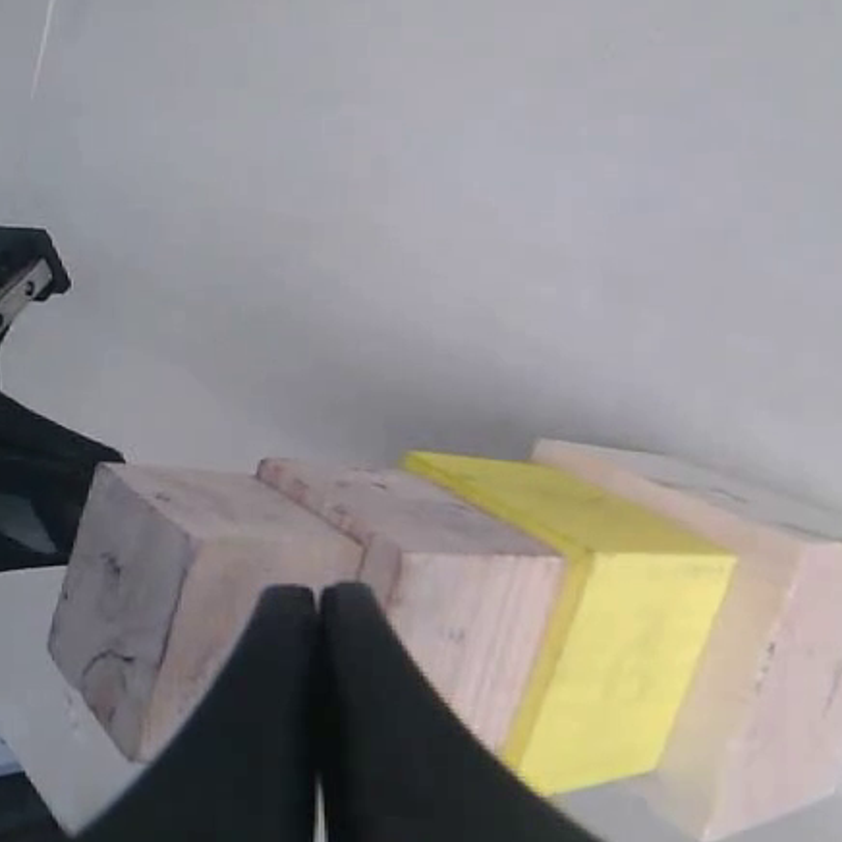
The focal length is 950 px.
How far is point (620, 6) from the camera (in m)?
0.383
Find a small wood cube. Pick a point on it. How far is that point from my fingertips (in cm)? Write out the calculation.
Where the fingertips would meet: at (318, 657), depth: about 12.0 cm
Small wood cube: at (178, 553), depth: about 16.1 cm
Ahead = object depth - fingertip depth = 16.1 - 12.0 = 4.1 cm
Right of the fingertips: about -2.3 cm
Down from the fingertips: about -0.6 cm
Distance = sqrt(ahead^2 + right^2 + down^2) = sqrt(4.1^2 + (-2.3)^2 + (-0.6)^2) = 4.7 cm
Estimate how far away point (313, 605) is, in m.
0.109
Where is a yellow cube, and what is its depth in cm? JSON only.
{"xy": [645, 584], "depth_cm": 22.4}
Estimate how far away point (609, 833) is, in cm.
34.6
